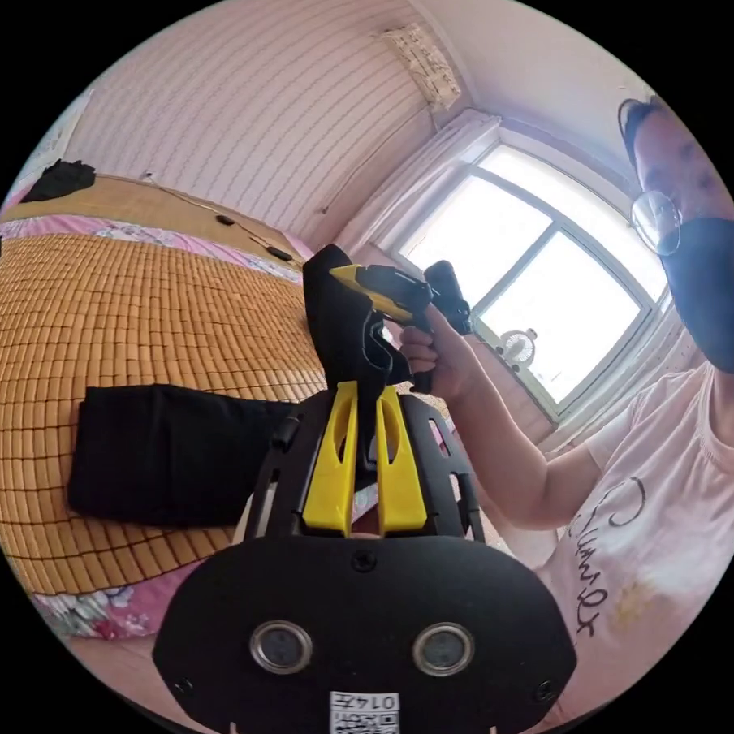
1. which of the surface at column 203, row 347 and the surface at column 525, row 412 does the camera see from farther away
surface at column 525, row 412
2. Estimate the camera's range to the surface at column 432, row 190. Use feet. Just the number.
6.7
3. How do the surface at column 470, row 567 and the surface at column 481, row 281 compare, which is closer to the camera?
surface at column 470, row 567
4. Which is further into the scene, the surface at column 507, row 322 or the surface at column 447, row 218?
surface at column 447, row 218
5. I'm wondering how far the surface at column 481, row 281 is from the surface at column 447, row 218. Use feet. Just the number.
2.8
